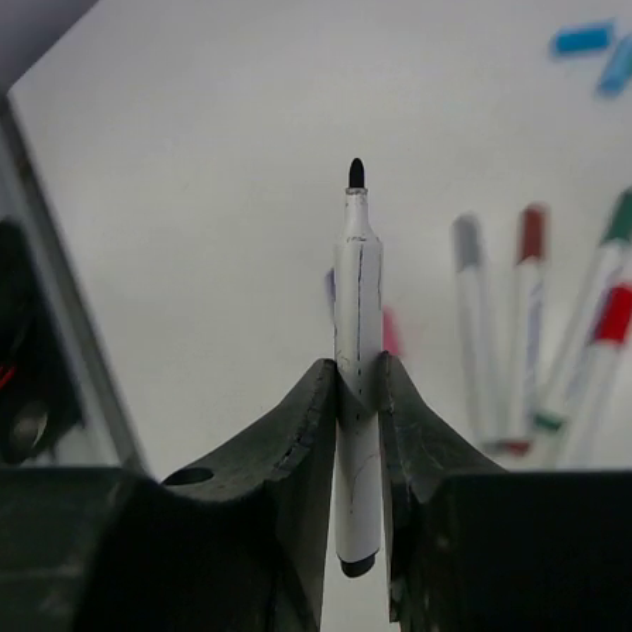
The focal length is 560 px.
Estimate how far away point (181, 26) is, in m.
0.451
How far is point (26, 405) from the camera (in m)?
0.383
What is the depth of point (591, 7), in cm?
30.9
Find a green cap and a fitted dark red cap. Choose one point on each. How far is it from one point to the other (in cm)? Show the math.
Green cap: pixel (631, 205), depth ≈ 26.5 cm
Fitted dark red cap: pixel (624, 299), depth ≈ 25.2 cm
Offset across the image ≈ 4.6 cm
Depth offset = 26.5 - 25.2 = 1.3 cm
Straight-line distance = sqrt(offset across the image^2 + depth offset^2) = sqrt(4.6^2 + 1.3^2) = 4.8 cm
